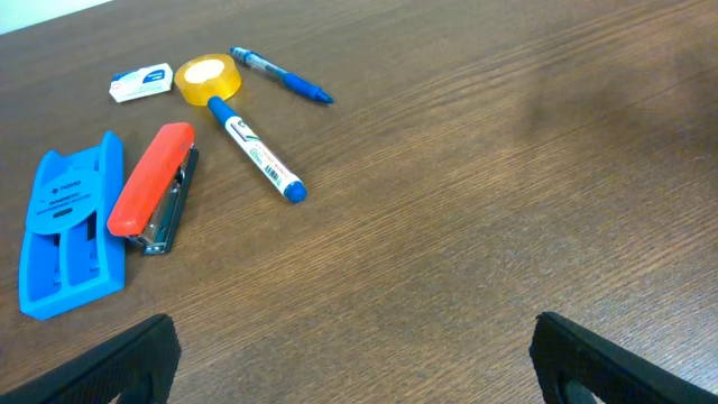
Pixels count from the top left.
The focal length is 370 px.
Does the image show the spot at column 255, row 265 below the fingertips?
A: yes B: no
B: no
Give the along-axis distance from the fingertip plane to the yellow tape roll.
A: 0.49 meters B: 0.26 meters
B: 0.26 meters
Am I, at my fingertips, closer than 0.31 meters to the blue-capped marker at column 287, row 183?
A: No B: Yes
B: Yes
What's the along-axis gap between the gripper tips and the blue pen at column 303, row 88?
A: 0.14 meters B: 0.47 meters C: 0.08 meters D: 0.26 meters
D: 0.26 meters
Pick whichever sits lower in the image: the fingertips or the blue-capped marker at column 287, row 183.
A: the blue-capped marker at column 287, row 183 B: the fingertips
B: the fingertips
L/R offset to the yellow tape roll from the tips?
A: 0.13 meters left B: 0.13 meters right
A: 0.13 meters left
